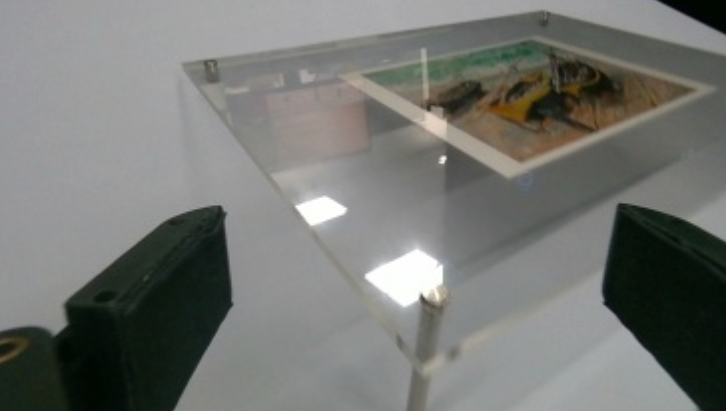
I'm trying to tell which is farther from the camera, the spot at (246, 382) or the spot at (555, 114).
the spot at (555, 114)
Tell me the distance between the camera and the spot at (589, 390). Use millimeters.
170 mm
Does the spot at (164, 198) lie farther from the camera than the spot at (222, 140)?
no
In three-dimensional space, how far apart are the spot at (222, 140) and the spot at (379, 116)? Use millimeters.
88 mm
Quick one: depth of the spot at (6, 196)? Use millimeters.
193 mm
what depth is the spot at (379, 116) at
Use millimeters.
215 mm
